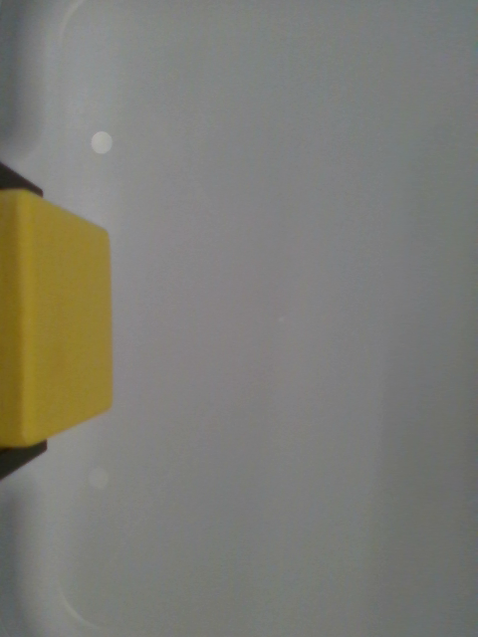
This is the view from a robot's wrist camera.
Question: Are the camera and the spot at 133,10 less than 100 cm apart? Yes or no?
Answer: yes

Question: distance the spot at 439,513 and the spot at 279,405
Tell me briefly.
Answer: Roughly 13 cm.

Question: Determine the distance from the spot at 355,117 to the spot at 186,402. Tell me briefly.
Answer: approx 23 cm

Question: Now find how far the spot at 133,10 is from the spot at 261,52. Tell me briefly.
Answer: My estimate is 10 cm.

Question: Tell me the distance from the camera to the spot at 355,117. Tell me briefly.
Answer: I'd estimate 43 cm.

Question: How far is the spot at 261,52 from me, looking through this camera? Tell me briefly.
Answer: Looks like 43 cm.

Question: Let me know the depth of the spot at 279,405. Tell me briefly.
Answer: It's 44 cm away.

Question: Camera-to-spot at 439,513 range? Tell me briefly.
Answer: That's 42 cm.

